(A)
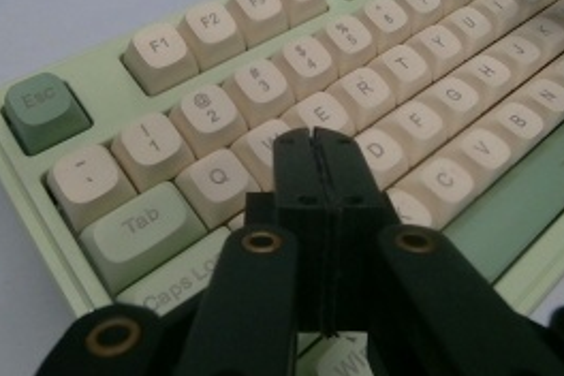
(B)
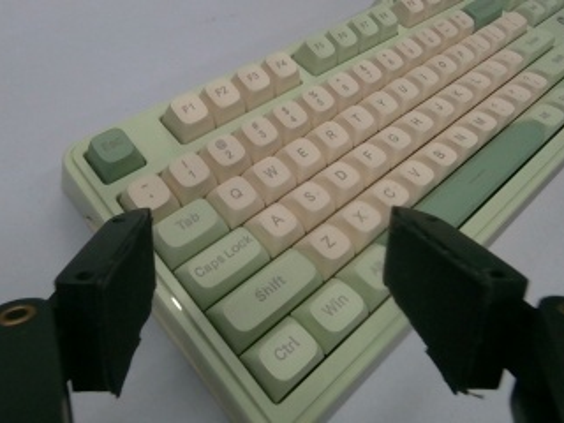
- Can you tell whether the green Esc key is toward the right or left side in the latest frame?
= left
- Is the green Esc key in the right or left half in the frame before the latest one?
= left
